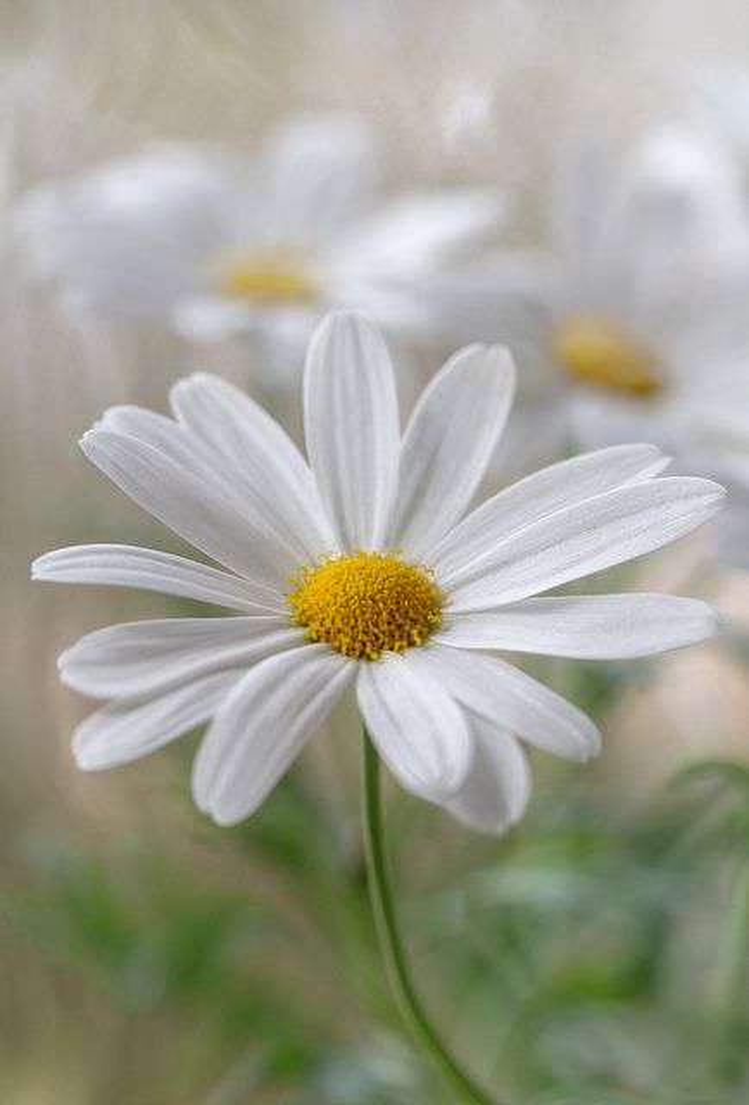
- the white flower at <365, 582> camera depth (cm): 18
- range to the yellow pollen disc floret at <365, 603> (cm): 18
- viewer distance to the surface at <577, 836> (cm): 27
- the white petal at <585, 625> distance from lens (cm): 17
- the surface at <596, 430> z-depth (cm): 25
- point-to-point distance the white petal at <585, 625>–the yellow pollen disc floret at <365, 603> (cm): 2
